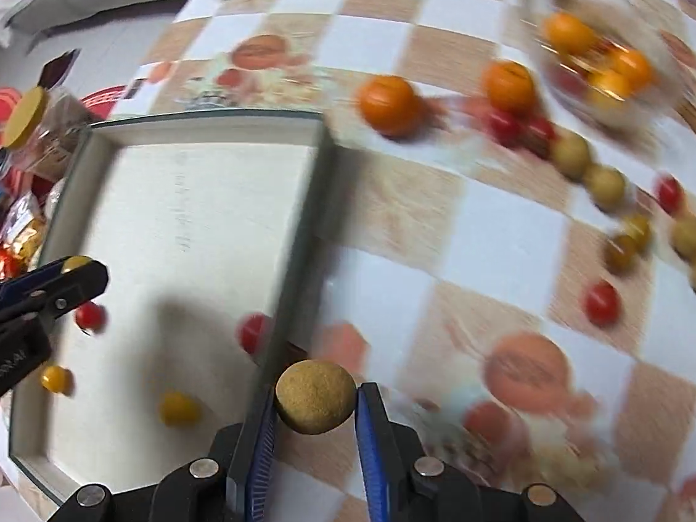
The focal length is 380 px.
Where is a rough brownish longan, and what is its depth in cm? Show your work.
Location: (314, 397)
Endpoints: (312, 435), (318, 360)
Apparent size = sqrt((318 - 312)^2 + (435 - 360)^2) = 75 px
Actual size ≈ 2.4 cm
Depth = focal length * actual size / apparent size = 380 * 2.4 / 75 = 12.2 cm
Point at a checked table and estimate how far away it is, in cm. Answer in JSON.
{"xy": [477, 225], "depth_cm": 19.4}
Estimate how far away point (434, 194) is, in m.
0.204
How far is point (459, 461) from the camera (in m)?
0.176
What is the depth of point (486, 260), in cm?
19.0
